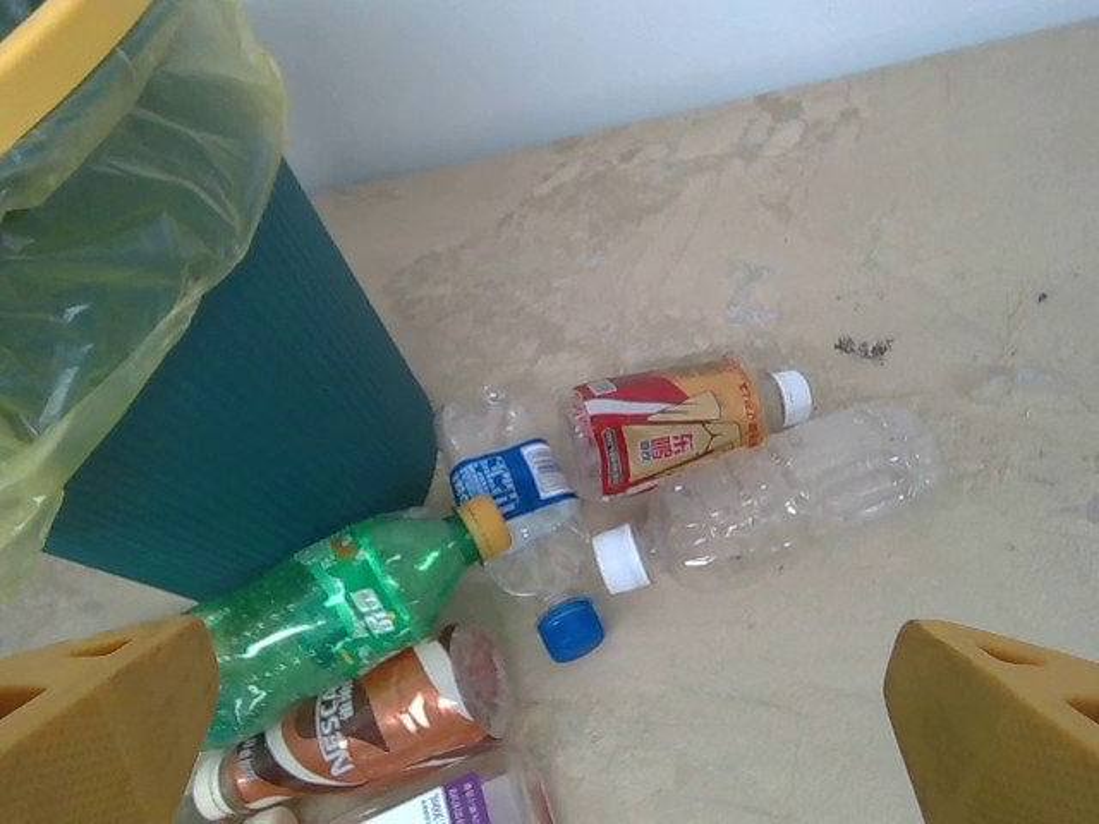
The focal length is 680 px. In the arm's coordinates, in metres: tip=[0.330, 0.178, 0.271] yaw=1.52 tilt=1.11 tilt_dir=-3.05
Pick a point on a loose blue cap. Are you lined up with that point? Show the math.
Loose blue cap: at (567, 630)
Where the gripper would land, going straight down: (723, 815)
Offset right in the image ~ -0.060 m
Offset up in the image ~ 0.076 m
Image right, in the arm's axes = (cos(yaw), sin(yaw)) = (cos(1.52), sin(1.52)) = (0.051, 0.999)
Image up, in the arm's axes = (-sin(yaw), cos(yaw)) = (-0.999, 0.051)
Move = offset right * image right + offset up * image up = -0.060 * (0.051, 0.999) + 0.076 * (-0.999, 0.051) = (-0.079, -0.056) m
New position = tip + move = (0.330, 0.178) + (-0.079, -0.056) = (0.251, 0.122) m
Length of the move = sqrt((-0.079)**2 + (-0.056)**2) = 0.097 m
Lined up (within 0.02 m)? 0.097 >= 0.02, so no
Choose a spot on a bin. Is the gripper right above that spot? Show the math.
Bin: at (225, 404)
Where the gripper would land, going straight down: (723, 815)
Offset right in the image ~ -0.159 m
Offset up in the image ~ 0.129 m
Image right, in the arm's axes = (cos(yaw), sin(yaw)) = (cos(1.52), sin(1.52)) = (0.051, 0.999)
Image up, in the arm's axes = (-sin(yaw), cos(yaw)) = (-0.999, 0.051)
Move = offset right * image right + offset up * image up = -0.159 * (0.051, 0.999) + 0.129 * (-0.999, 0.051) = (-0.137, -0.152) m
New position = tip + move = (0.330, 0.178) + (-0.137, -0.152) = (0.193, 0.026) m
Length of the move = sqrt((-0.137)**2 + (-0.152)**2) = 0.205 m
Lined up (within 0.02 m)? 0.205 >= 0.02, so no
